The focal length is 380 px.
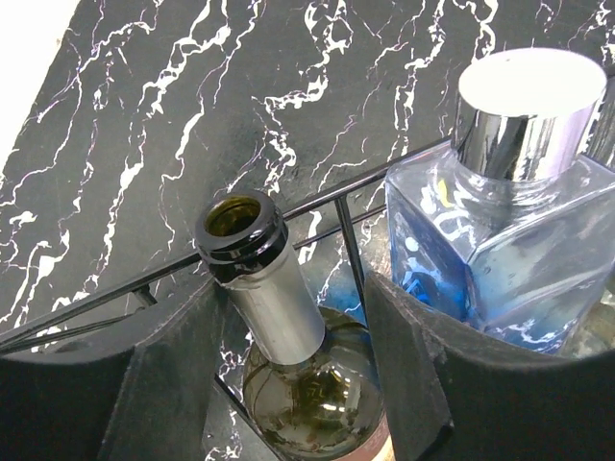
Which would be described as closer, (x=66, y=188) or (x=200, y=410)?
(x=200, y=410)

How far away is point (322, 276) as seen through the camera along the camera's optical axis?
0.346m

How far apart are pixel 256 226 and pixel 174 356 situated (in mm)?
54

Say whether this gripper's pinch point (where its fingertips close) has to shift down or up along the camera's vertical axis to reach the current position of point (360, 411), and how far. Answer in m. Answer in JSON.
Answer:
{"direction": "down", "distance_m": 0.061}

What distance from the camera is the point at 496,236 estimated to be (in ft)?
0.353

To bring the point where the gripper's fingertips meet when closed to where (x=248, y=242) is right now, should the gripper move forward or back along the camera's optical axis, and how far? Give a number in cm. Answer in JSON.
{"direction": "back", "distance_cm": 3.8}

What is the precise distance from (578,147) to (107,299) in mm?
155

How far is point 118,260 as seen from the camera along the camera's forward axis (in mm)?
339

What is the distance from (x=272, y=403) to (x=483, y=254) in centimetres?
11.3

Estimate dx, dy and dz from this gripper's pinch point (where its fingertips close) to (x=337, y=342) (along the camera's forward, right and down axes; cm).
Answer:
(1.9, 1.9, 3.0)

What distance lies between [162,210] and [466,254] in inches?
11.61

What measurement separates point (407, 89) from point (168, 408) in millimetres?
370

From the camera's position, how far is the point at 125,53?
0.358 m

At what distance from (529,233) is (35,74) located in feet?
1.407

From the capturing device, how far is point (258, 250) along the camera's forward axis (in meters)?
0.112

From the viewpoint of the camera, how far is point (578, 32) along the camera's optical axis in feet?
1.248

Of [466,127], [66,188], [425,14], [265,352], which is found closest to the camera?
[466,127]

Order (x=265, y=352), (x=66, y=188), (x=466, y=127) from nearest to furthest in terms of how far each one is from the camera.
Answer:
(x=466, y=127) < (x=265, y=352) < (x=66, y=188)

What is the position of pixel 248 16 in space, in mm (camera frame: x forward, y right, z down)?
(367, -51, -213)

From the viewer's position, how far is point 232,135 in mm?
355

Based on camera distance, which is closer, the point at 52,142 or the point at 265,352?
the point at 265,352

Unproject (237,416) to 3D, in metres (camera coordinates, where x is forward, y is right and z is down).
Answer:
(0.331, -0.055, 0.161)

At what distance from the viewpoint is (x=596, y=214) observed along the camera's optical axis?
111 millimetres

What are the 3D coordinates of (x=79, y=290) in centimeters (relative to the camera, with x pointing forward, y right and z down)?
(33.5, -19.9, 5.1)

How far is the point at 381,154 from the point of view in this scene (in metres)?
0.359

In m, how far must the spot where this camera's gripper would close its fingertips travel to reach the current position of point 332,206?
0.210

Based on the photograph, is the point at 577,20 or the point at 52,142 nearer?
the point at 52,142
